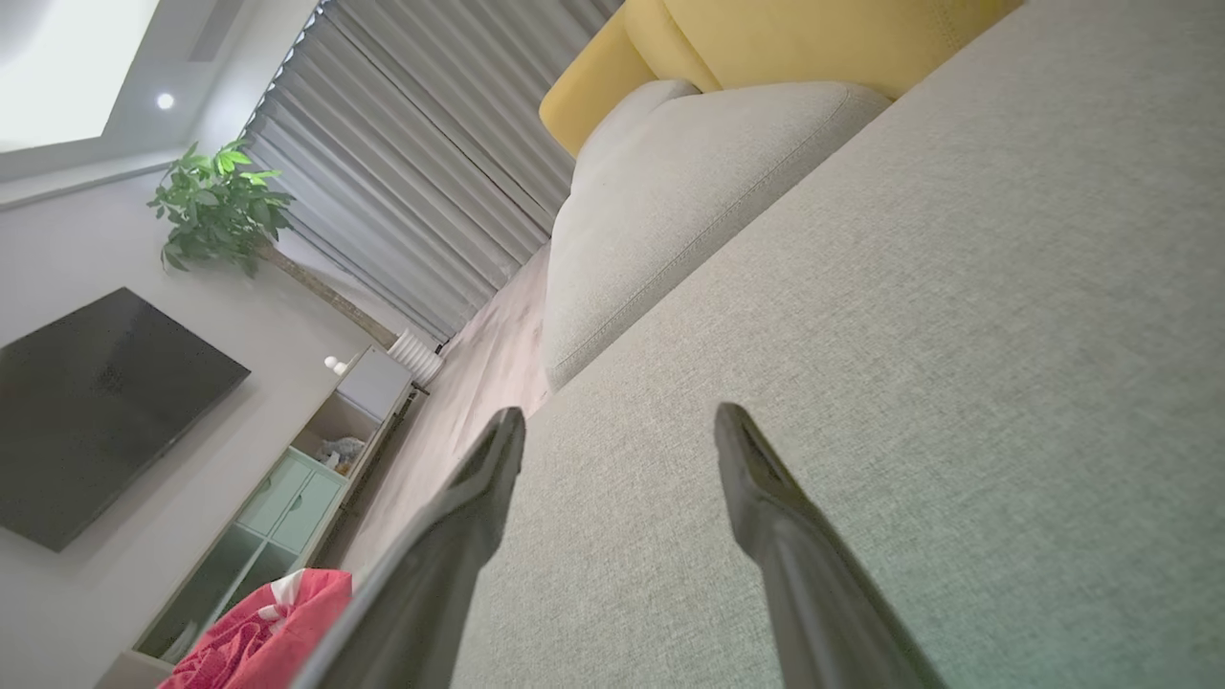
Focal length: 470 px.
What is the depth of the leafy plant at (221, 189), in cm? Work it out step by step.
Physical span ≈ 73.3 cm
Opposite edges: (213, 264), (227, 144)
Span in the image = √((227 − 213)² + (264 − 144)²) = 121 px
Distance = focal length × physical span ÷ span in the image = 470 × 73.3 ÷ 121 = 284.7 cm
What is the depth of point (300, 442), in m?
2.60
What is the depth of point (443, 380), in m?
3.10
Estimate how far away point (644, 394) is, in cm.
31.3
